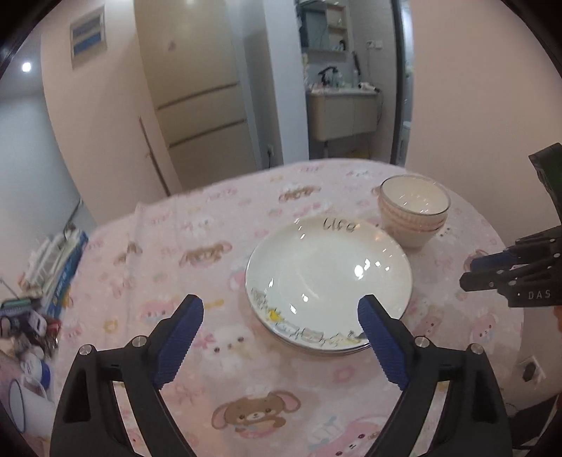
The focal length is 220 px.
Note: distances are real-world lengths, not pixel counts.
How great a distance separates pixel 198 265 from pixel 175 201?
0.262m

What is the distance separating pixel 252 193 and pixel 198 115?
897mm

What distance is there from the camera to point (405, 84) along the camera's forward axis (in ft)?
4.670

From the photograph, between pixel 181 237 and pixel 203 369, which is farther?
pixel 181 237

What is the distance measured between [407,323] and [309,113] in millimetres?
1702

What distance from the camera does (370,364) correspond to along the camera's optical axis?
0.197 m

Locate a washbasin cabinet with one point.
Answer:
(344,113)

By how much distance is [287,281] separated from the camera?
0.291 meters

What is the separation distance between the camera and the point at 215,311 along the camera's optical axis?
273 mm

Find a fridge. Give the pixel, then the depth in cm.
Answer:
(200, 88), 93.4 cm

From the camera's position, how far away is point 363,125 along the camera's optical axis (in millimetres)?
1700

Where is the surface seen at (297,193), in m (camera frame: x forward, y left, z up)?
(0.465, -0.037, 0.095)

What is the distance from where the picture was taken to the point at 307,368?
20.6 centimetres

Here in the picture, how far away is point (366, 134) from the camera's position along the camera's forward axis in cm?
210.4

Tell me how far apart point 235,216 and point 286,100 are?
4.098 ft

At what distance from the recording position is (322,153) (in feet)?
7.192

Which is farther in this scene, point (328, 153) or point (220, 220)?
point (328, 153)

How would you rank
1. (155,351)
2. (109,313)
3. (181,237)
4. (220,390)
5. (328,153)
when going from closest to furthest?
(155,351), (220,390), (109,313), (181,237), (328,153)

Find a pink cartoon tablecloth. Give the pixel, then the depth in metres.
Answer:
(218, 246), 0.369 metres

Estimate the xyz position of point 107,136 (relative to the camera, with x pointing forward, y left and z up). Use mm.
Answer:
(1096, 1298, 755)
